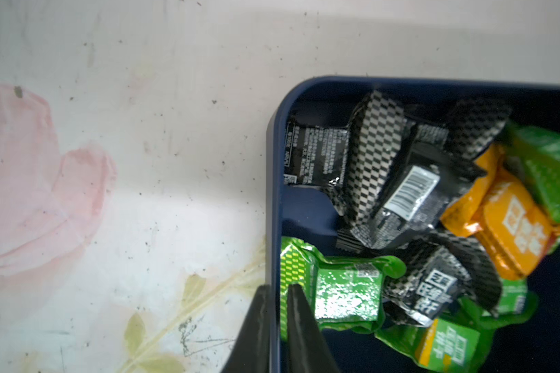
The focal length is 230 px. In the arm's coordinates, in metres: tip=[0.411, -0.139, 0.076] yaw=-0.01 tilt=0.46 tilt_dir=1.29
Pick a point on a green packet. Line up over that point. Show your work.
Green packet: at (339, 282)
Where the gripper would land: (268, 247)
Offset right in the picture ≈ 0.041 m
Offset up in the picture ≈ -0.015 m
Picture right, in the arm's axes = (cos(yaw), sin(yaw)) = (cos(-0.01), sin(-0.01)) = (1.000, -0.010)
Picture up, in the arm's axes = (-sin(yaw), cos(yaw)) = (0.010, 1.000)
Move = offset right × picture right + offset up × picture up = 0.041 × (1.000, -0.010) + (-0.015) × (0.010, 1.000) = (0.041, -0.015) m
New position = tip + move = (0.411, -0.139) + (0.041, -0.015) = (0.452, -0.154) m
Length of the move = √(0.041² + (-0.015)²) = 0.044 m
Lined up to begin with (within 0.02 m)? 0.044 ≥ 0.02, so no
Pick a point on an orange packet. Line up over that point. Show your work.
Orange packet: at (458, 221)
Where the gripper would land: (268, 247)
Offset right in the picture ≈ 0.105 m
Offset up in the picture ≈ 0.021 m
Picture right, in the arm's axes = (cos(yaw), sin(yaw)) = (cos(-0.01), sin(-0.01)) = (1.000, -0.010)
Picture up, in the arm's axes = (-sin(yaw), cos(yaw)) = (0.010, 1.000)
Move = offset right × picture right + offset up × picture up = 0.105 × (1.000, -0.010) + 0.021 × (0.010, 1.000) = (0.105, 0.020) m
New position = tip + move = (0.411, -0.139) + (0.105, 0.020) = (0.516, -0.119) m
Length of the move = √(0.105² + 0.020²) = 0.107 m
Lined up to begin with (within 0.02 m)? 0.107 ≥ 0.02, so no
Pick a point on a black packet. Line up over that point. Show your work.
Black packet: at (421, 294)
Where the gripper would land: (268, 247)
Offset right in the picture ≈ 0.093 m
Offset up in the picture ≈ -0.024 m
Picture right, in the arm's axes = (cos(yaw), sin(yaw)) = (cos(-0.01), sin(-0.01)) = (1.000, -0.010)
Picture up, in the arm's axes = (-sin(yaw), cos(yaw)) = (0.010, 1.000)
Move = offset right × picture right + offset up × picture up = 0.093 × (1.000, -0.010) + (-0.024) × (0.010, 1.000) = (0.093, -0.025) m
New position = tip + move = (0.411, -0.139) + (0.093, -0.025) = (0.504, -0.164) m
Length of the move = √(0.093² + (-0.025)²) = 0.096 m
Lined up to begin with (within 0.02 m)? 0.096 ≥ 0.02, so no
